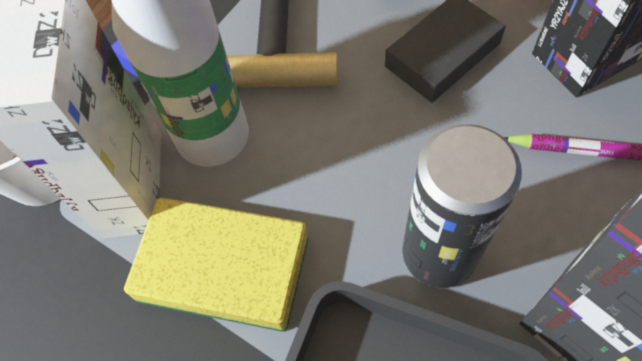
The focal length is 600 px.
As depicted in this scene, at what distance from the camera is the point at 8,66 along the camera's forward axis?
30.2 centimetres

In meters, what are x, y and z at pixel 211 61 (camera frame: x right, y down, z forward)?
(-0.069, -0.075, 0.374)

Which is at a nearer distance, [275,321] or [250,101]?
[275,321]

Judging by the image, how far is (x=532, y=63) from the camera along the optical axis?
19.48 inches

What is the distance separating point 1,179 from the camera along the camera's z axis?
15.68 inches

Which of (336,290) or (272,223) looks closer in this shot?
(336,290)

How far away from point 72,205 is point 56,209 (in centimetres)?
7.8

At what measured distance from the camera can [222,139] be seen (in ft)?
1.447

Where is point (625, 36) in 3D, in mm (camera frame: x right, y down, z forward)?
(217, -103, 426)

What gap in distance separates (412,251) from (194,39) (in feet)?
0.616

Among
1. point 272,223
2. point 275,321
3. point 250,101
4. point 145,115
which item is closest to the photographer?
point 275,321

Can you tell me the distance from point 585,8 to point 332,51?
0.199 metres

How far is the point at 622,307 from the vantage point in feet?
0.943

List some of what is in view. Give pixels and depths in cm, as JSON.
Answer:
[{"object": "box", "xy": [443, 47], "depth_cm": 47.8}, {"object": "hammer", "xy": [276, 59], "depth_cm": 47.8}, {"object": "can", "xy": [458, 202], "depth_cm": 29.6}, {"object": "sponge", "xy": [219, 263], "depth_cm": 40.1}]

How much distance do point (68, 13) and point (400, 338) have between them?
0.282 meters

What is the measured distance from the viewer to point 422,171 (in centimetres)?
30.7

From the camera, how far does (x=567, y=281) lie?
31.0 cm

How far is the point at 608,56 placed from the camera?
44.0cm
